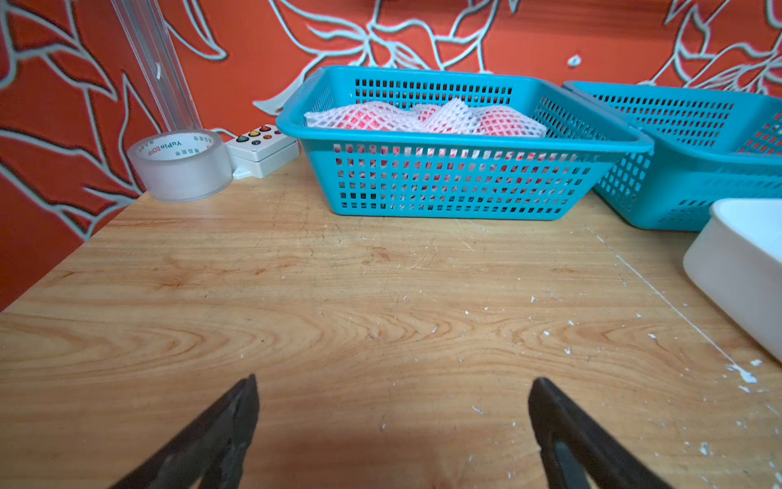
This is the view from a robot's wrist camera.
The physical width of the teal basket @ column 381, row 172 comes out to 29 centimeters.
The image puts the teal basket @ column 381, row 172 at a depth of 27 centimeters.
